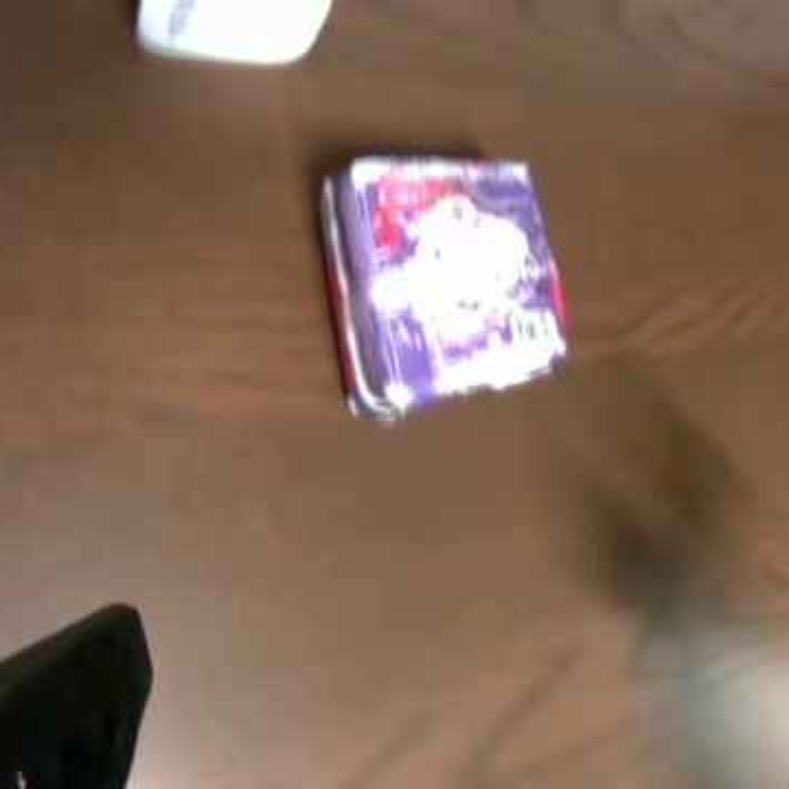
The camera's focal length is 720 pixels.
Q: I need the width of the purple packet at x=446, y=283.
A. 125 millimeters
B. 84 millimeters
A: A.
